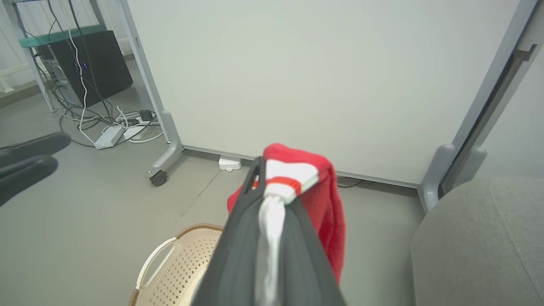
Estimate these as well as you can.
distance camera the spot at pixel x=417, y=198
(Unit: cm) 71.3
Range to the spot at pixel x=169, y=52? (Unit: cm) 65.9
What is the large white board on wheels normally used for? It is normally used for writing or drawing on with markers.
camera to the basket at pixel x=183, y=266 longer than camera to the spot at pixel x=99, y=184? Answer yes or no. no
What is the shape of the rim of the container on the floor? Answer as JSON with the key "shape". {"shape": "rounded"}
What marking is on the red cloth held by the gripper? It has a white band with a red stripe across it.
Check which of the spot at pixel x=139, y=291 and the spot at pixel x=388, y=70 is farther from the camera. spot at pixel x=388, y=70
